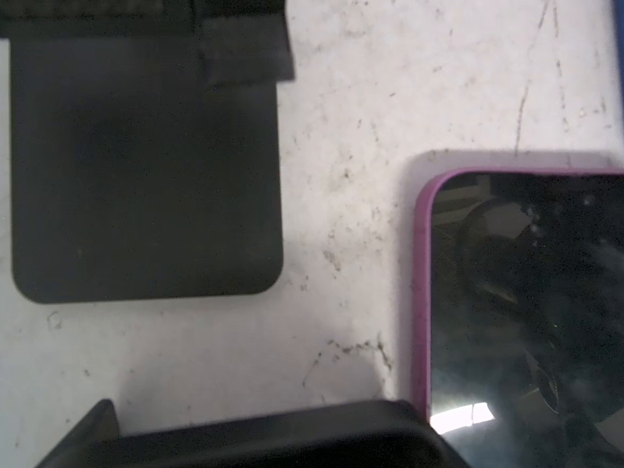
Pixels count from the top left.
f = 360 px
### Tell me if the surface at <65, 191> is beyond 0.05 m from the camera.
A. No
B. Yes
B

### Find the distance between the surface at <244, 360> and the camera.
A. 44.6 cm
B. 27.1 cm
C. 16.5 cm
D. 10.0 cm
D

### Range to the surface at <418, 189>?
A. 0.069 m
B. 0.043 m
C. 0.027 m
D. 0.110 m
D

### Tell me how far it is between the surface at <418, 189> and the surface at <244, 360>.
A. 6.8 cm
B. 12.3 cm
A

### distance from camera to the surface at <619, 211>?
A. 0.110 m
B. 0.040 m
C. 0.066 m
A

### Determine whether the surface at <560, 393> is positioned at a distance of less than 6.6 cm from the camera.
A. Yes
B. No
B

